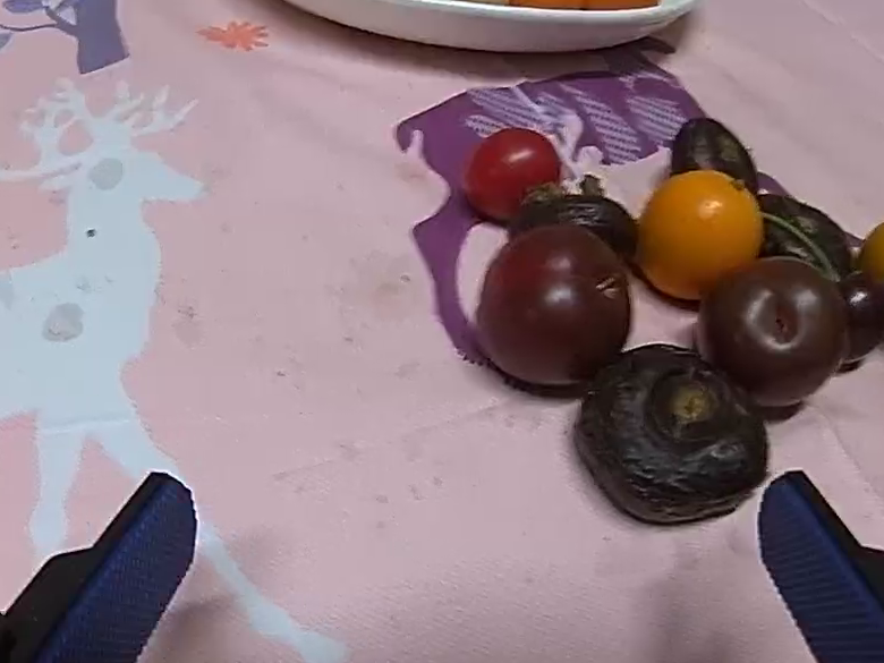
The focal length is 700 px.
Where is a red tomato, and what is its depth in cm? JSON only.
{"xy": [511, 172], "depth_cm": 20.8}
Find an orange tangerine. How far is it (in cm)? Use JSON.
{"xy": [698, 235], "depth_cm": 18.9}
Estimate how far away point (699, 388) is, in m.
0.155
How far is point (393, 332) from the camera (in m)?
0.187
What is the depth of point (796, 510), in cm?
9.6
